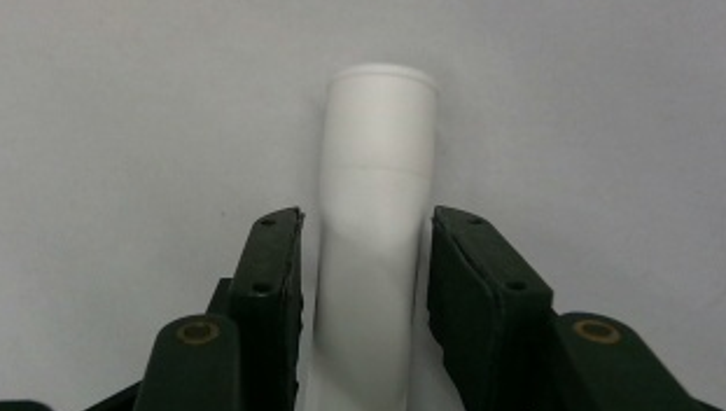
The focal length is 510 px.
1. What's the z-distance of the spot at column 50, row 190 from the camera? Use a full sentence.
As far as I can tell, the spot at column 50, row 190 is 4.8 inches from the camera.
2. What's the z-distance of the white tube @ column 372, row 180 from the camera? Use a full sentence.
As far as I can tell, the white tube @ column 372, row 180 is 3.5 inches from the camera.
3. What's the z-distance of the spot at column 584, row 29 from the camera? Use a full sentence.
As far as I can tell, the spot at column 584, row 29 is 5.1 inches from the camera.
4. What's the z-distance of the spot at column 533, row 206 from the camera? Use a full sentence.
As far as I can tell, the spot at column 533, row 206 is 4.8 inches from the camera.
